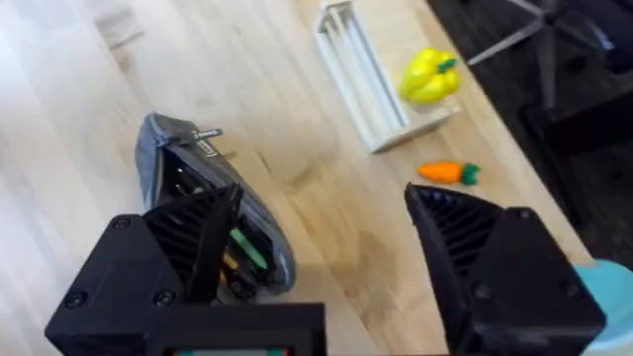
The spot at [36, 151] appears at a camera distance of 0.399 meters.
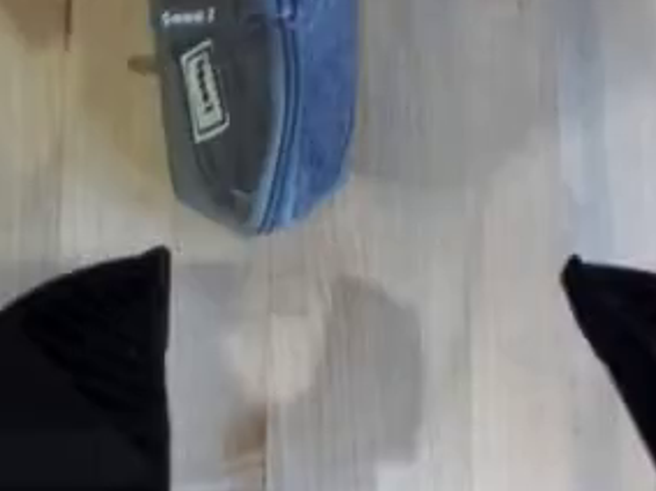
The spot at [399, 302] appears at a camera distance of 0.387 meters.
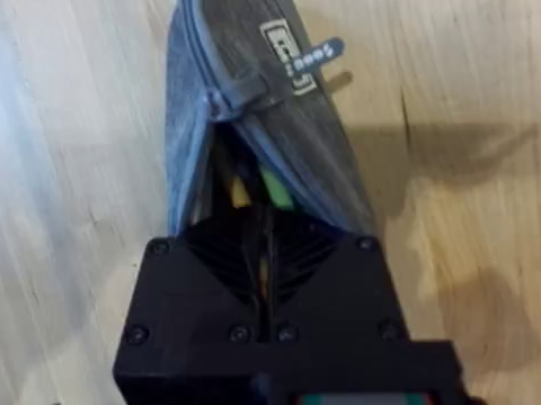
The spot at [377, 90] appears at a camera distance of 0.238 meters.
